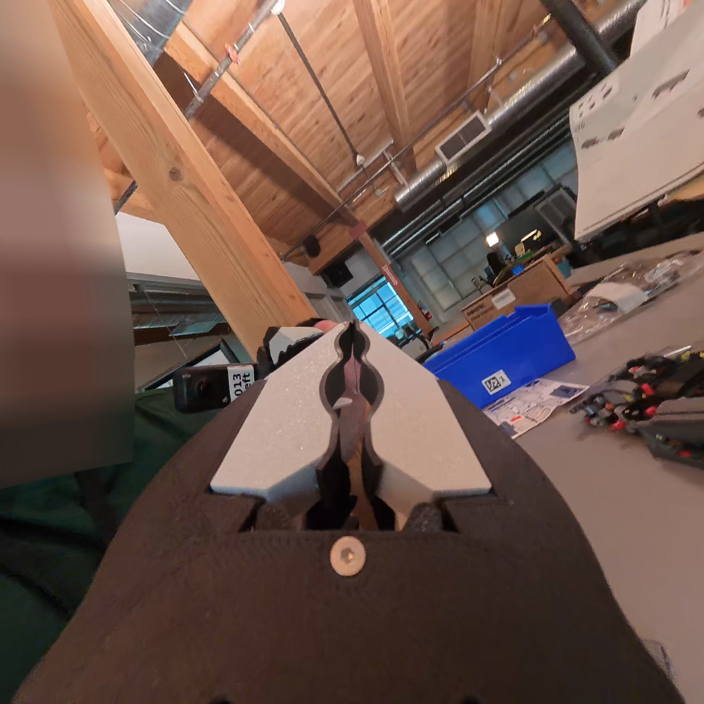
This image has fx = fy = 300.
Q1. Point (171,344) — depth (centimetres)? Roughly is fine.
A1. 334 cm

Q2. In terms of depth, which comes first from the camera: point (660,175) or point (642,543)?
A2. Point (642,543)

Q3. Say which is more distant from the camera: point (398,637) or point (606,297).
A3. Point (606,297)

